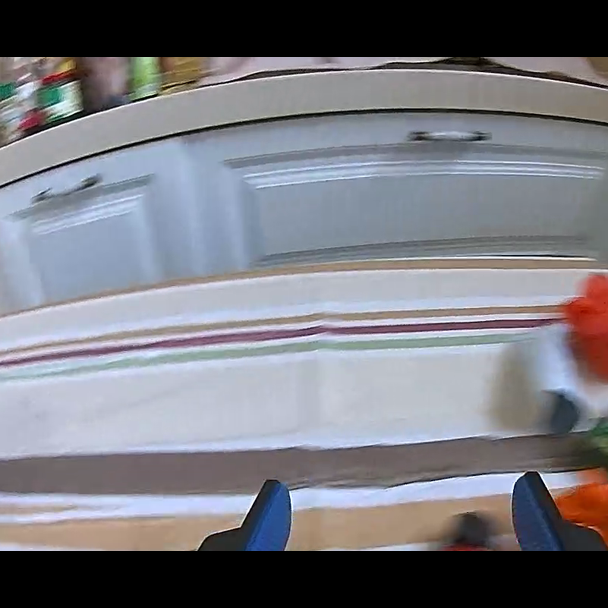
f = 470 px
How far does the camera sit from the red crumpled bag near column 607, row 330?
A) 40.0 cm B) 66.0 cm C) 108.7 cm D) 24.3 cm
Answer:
D
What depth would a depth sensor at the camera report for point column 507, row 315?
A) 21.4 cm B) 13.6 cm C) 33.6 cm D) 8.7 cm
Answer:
C
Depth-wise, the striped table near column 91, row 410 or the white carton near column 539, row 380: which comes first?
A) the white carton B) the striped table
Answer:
A
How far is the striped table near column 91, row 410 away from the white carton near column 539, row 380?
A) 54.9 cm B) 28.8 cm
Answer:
B
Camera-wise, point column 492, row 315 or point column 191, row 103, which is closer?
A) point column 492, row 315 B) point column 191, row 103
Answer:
A
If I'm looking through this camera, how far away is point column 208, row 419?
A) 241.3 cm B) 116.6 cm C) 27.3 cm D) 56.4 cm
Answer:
C
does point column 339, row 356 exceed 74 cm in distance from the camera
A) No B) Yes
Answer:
A
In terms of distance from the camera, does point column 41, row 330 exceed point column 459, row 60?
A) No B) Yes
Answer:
A
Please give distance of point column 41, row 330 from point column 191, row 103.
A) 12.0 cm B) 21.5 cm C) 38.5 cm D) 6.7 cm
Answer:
C
